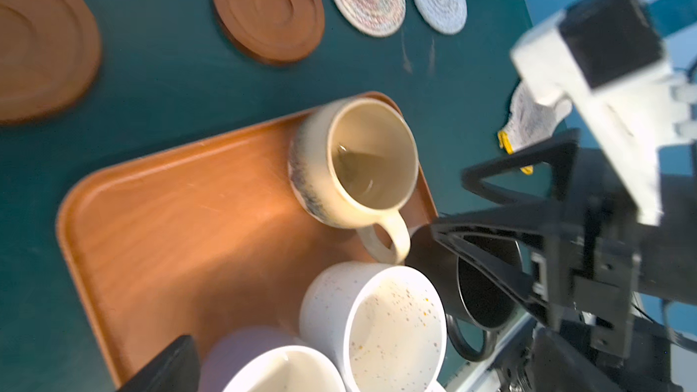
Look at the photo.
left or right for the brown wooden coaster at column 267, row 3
left

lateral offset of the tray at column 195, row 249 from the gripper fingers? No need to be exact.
left 13 centimetres

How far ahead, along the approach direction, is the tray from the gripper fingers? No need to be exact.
~14 centimetres

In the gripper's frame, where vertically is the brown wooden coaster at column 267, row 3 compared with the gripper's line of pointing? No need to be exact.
up 6 centimetres

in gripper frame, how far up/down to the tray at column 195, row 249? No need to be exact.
down 9 centimetres

